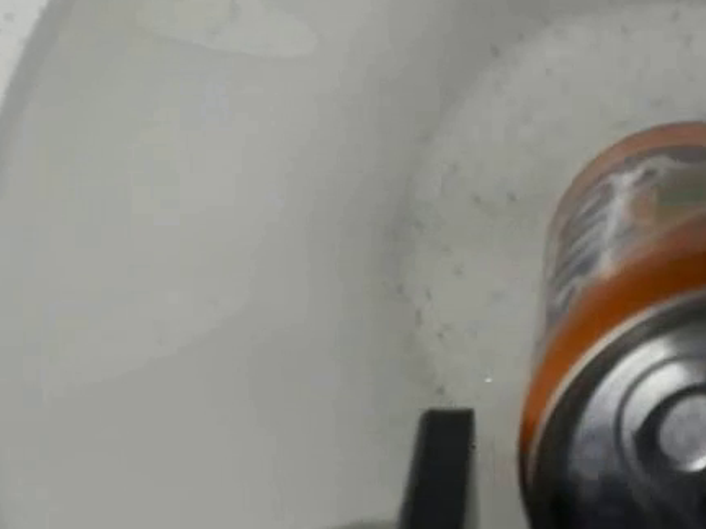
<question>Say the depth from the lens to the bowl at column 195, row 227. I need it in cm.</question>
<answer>about 19.3 centimeters</answer>
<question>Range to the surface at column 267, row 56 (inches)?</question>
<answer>about 7.6 inches</answer>
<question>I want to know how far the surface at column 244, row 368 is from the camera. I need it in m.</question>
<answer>about 0.216 meters</answer>
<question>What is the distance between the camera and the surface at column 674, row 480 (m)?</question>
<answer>about 0.138 meters</answer>
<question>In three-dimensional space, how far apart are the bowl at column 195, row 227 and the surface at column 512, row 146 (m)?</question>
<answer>about 0.072 meters</answer>
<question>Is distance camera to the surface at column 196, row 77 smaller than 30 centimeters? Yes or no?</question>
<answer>yes</answer>
